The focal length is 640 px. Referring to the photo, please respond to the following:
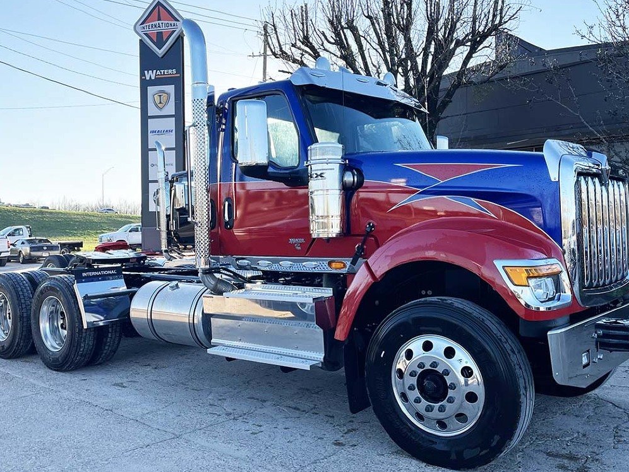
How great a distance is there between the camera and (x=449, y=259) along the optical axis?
12.9ft

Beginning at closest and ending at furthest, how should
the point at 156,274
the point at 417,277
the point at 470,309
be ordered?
the point at 470,309 < the point at 417,277 < the point at 156,274

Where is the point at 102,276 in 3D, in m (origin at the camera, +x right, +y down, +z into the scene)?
(-2.23, 0.43, 6.61)

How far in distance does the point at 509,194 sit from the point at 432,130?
12345mm

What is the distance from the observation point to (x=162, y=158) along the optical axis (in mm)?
6385

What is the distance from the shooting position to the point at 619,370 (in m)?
6.48

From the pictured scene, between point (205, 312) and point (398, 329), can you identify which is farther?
point (205, 312)

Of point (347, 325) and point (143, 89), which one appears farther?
point (143, 89)

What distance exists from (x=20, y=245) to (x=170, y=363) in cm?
2554

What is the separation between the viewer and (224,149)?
5.58 meters

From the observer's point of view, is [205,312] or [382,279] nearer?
[382,279]

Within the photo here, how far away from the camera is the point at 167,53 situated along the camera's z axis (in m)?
15.1

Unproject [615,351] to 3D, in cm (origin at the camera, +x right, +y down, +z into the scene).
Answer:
(187, 72, 409)

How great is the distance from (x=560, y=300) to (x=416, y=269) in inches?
37.2

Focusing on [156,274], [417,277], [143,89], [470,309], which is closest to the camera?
[470,309]

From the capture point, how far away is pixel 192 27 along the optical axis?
5.33 meters

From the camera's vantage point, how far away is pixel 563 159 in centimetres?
415

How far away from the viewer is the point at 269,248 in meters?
5.33

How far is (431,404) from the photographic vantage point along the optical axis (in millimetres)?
3920

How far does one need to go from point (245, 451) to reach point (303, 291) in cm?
119

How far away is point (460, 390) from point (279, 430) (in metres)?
1.49

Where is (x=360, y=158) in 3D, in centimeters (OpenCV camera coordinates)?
(35, -59, 490)

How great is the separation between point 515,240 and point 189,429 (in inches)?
105
